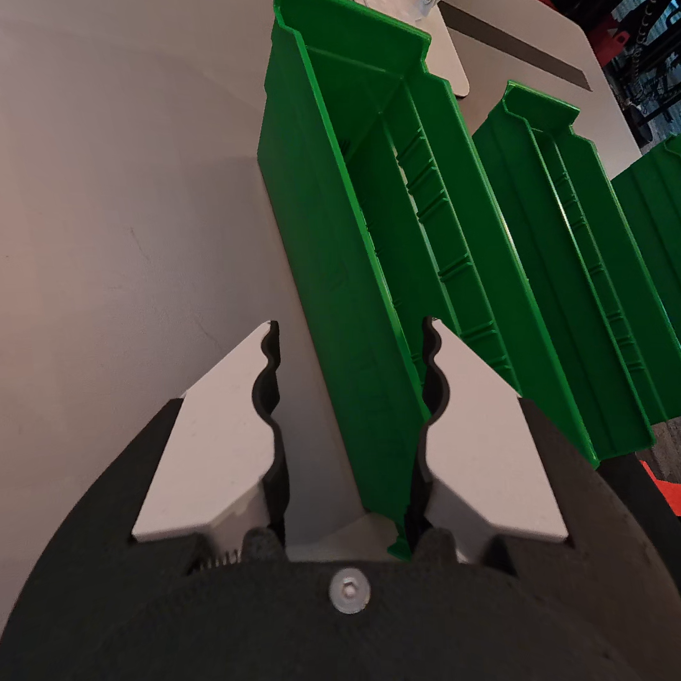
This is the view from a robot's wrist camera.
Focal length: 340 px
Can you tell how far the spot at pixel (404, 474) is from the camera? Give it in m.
0.158 meters
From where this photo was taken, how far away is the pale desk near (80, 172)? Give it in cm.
20.4 centimeters
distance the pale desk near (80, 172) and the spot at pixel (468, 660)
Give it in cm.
26.8 centimeters
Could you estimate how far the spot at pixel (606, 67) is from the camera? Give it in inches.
125.6 inches
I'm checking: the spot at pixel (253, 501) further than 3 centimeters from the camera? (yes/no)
yes
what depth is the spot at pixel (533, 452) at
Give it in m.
0.072 meters
